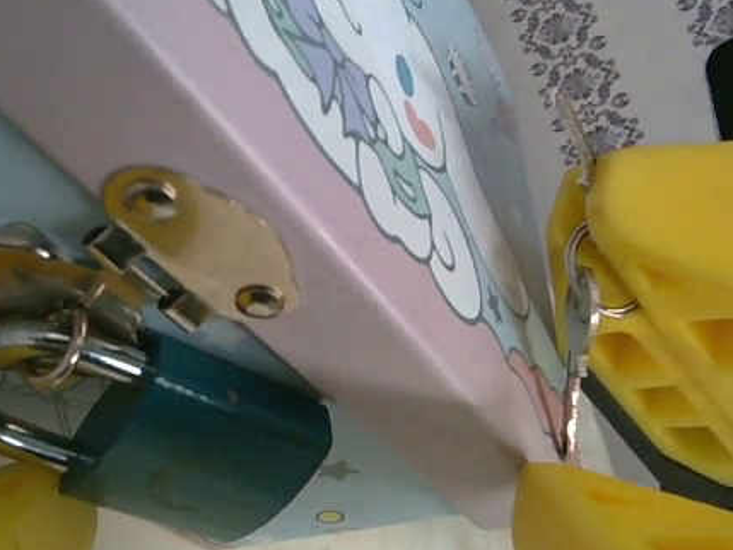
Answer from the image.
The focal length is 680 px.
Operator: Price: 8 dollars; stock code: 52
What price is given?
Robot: 8 dollars
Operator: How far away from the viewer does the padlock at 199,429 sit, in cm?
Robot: 7 centimeters
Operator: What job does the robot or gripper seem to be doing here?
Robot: Unlocking a box with a key
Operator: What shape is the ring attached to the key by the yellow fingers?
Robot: Round, like a loop
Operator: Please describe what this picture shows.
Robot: Yellow gripper fingers are near a silver key on a ring, beside a pink and pale blue cartoon-decorated box with a metal latch and a dark teal padlock.
